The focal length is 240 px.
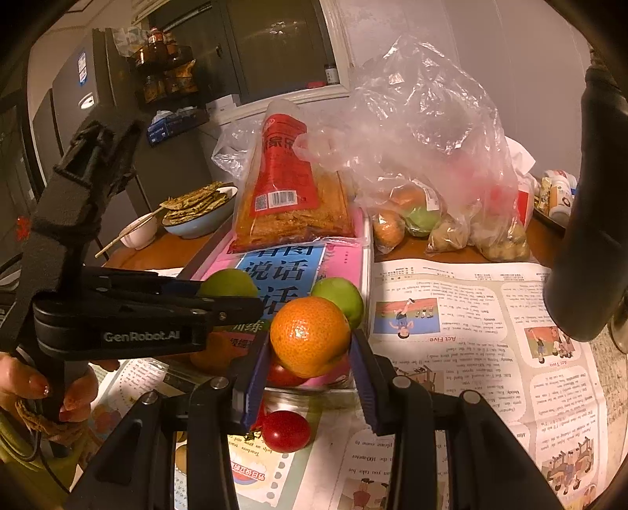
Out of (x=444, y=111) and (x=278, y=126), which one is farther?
(x=278, y=126)

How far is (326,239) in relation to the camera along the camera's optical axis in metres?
0.306

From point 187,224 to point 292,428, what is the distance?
1.301 feet

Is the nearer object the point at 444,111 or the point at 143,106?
the point at 444,111

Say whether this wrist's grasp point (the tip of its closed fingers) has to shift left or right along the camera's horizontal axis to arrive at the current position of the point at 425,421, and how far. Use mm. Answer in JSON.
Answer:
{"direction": "right", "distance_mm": 32}

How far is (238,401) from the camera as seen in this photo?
71 mm

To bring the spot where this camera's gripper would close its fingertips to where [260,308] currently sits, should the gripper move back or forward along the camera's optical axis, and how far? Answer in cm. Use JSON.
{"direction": "forward", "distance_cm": 3.0}

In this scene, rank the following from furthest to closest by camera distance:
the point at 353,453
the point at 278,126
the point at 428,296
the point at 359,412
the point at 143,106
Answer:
the point at 143,106 → the point at 278,126 → the point at 428,296 → the point at 359,412 → the point at 353,453

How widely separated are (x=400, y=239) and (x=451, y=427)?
246 millimetres

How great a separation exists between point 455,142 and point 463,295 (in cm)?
15.1

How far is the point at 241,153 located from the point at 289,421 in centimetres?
47.2

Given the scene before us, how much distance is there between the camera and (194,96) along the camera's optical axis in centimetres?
94.5

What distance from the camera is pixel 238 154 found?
0.432m

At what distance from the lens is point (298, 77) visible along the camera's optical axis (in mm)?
963

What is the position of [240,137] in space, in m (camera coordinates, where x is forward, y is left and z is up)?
(0.445, 0.155, 0.298)

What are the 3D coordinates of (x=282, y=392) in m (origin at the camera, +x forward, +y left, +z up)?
(0.135, 0.018, -0.073)

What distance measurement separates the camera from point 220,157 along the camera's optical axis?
43.1 cm

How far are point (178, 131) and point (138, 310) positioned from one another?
3.615 feet

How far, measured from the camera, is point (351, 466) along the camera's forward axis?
11.9 centimetres

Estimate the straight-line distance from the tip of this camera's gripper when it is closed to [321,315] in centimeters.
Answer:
2.8

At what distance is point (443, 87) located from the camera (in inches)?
7.00

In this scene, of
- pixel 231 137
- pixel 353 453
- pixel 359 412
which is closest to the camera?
pixel 353 453

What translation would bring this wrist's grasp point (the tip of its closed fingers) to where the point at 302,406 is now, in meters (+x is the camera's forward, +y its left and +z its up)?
(0.029, 0.008, -0.061)

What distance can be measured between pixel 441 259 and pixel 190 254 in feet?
1.309

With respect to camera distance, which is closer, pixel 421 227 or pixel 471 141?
pixel 471 141

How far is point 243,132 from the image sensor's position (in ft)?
1.460

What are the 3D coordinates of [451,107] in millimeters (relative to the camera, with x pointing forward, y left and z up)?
(176, -146, 175)
